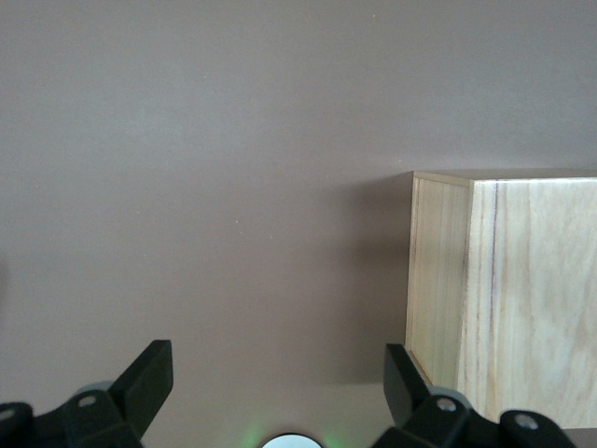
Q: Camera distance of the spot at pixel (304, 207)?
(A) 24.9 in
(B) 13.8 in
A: A
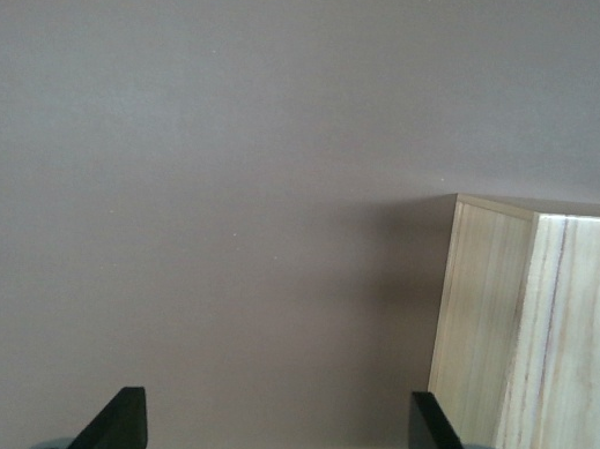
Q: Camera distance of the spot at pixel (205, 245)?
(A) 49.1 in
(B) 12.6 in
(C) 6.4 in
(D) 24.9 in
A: D
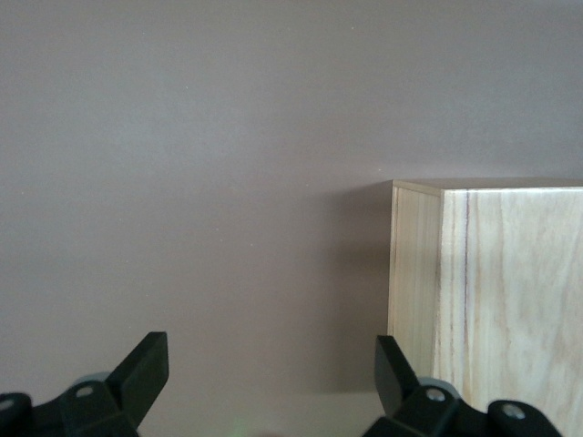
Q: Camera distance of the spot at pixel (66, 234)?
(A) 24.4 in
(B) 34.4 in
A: A
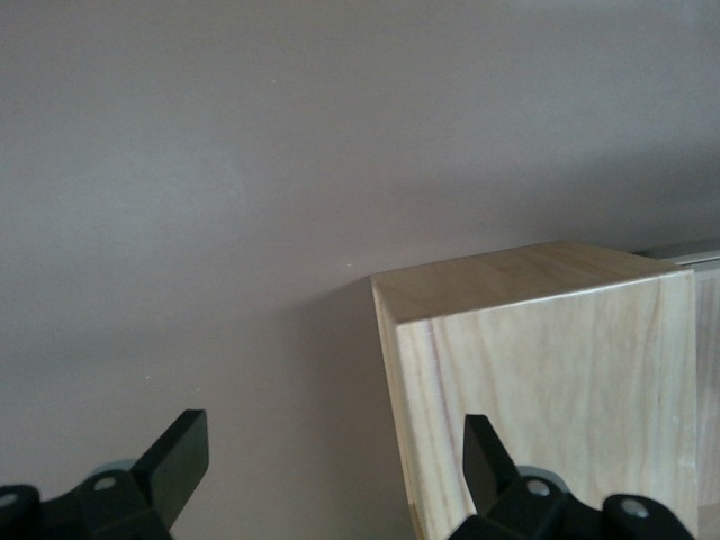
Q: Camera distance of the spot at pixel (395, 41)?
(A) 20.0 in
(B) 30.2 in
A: A
